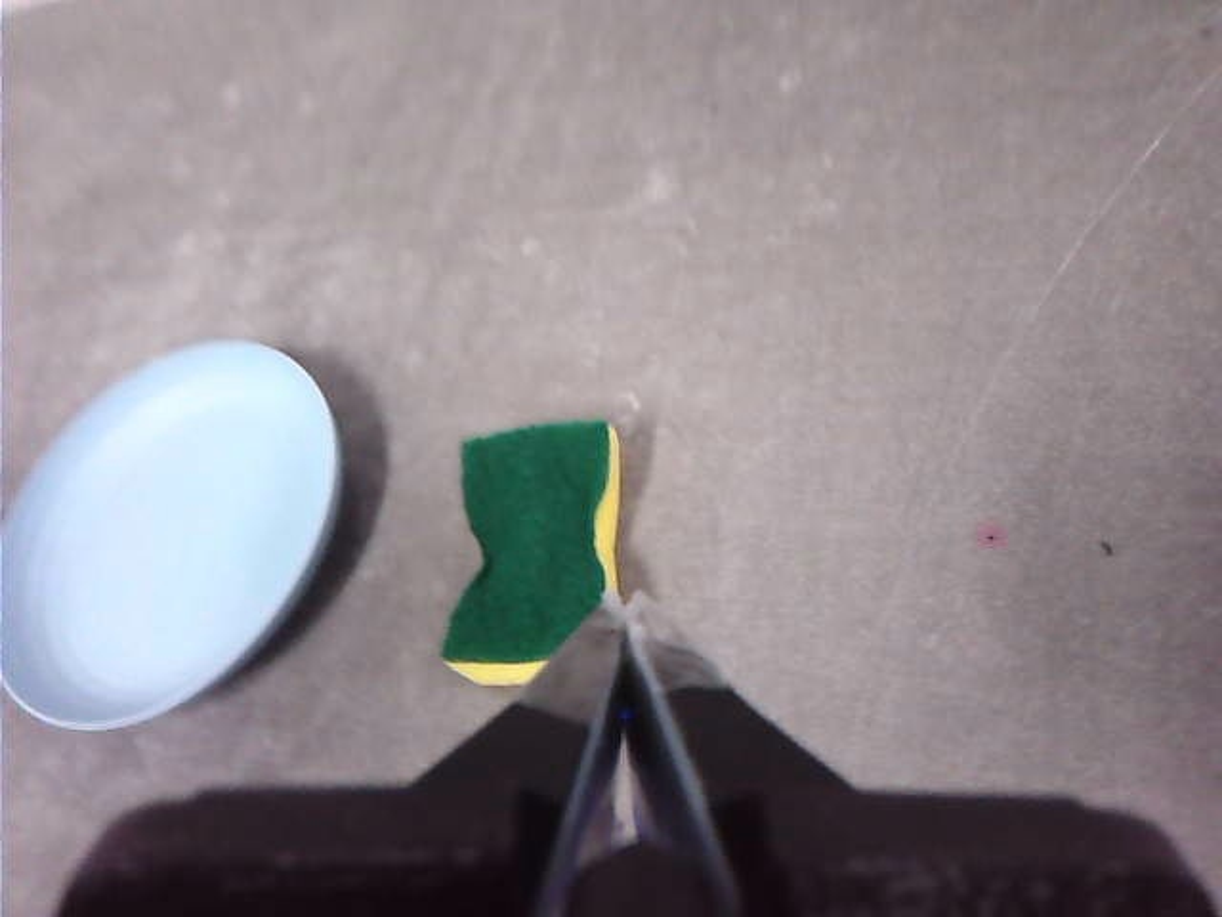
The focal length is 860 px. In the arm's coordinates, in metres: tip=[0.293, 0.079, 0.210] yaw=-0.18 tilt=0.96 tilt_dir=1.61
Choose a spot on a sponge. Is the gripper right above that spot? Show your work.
Sponge: pixel (541, 486)
Spot straight below the gripper: (786, 827)
Gap right in the picture ≈ -0.082 m
Gap up in the picture ≈ 0.123 m
Picture right, in the arm's axes = (cos(yaw), sin(yaw)) = (cos(-0.18), sin(-0.18)) = (0.984, -0.179)
Picture up, in the arm's axes = (-sin(yaw), cos(yaw)) = (0.179, 0.984)
Move = gap right · picture right + gap up · picture up = -0.082 · (0.984, -0.179) + 0.123 · (0.179, 0.984) = (-0.059, 0.136) m
Target = tip + move = (0.293, 0.079) + (-0.059, 0.136) = (0.234, 0.215) m
Distance to move = √((-0.059)² + 0.136²) = 0.148 m
Lined up (within 0.02 m)? 0.148 ≥ 0.02, so no
